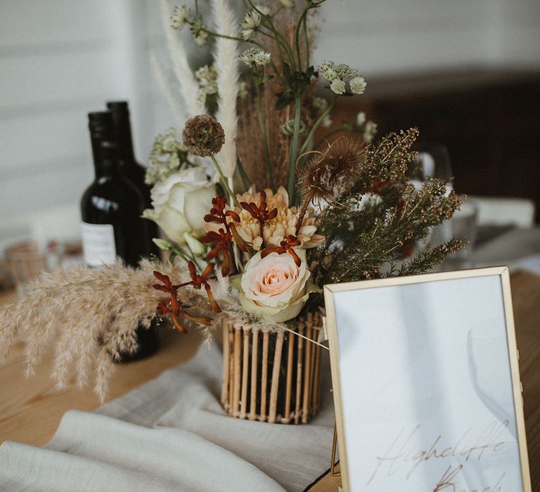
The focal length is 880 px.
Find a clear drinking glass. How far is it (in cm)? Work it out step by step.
Location: (29, 261)
Endpoints: (10, 272), (57, 247)
Size in pixels = √((57 − 10)² + (272 − 247)²) = 53 px
Physical size ≈ 7.3 cm
Distance = focal length × physical size / size in pixels = 880 × 7.3 / 53 = 121.2 cm
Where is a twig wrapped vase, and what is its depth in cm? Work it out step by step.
Location: (272, 372)
Endpoints: (221, 404), (321, 328)
Size in pixels = √((321 − 221)² + (404 − 328)²) = 126 px
Physical size ≈ 12.6 cm
Distance = focal length × physical size / size in pixels = 880 × 12.6 / 126 = 88.0 cm
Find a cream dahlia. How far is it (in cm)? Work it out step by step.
Location: (276, 223)
Endpoints: (207, 224), (323, 237)
Size in pixels = √((323 − 207)² + (237 − 224)²) = 117 px
Physical size ≈ 10.4 cm
Distance = focal length × physical size / size in pixels = 880 × 10.4 / 117 = 78.2 cm
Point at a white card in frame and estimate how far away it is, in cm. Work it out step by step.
Location: (427, 382)
Endpoints: (402, 277), (453, 490)
Size in pixels = √((453 − 402)² + (490 − 277)²) = 219 px
Physical size ≈ 17.9 cm
Distance = focal length × physical size / size in pixels = 880 × 17.9 / 219 = 71.9 cm
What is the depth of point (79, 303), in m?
0.825
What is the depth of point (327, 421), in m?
0.904
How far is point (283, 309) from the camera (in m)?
0.773
